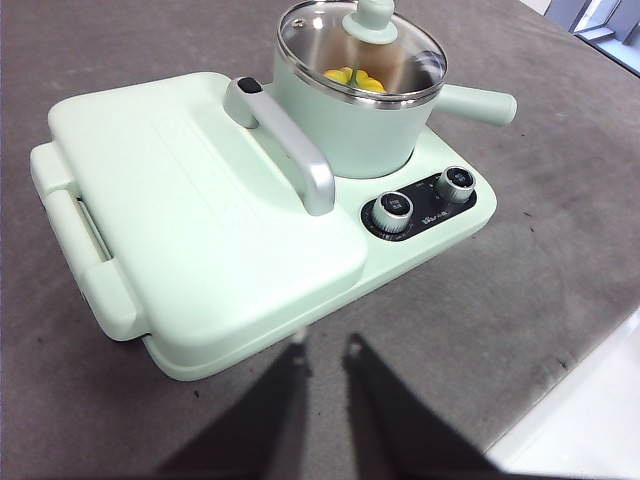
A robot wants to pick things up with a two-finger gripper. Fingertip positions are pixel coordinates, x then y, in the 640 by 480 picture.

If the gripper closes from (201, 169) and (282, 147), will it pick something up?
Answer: No

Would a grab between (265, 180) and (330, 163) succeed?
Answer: Yes

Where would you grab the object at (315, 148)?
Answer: [[252, 173], [313, 139]]

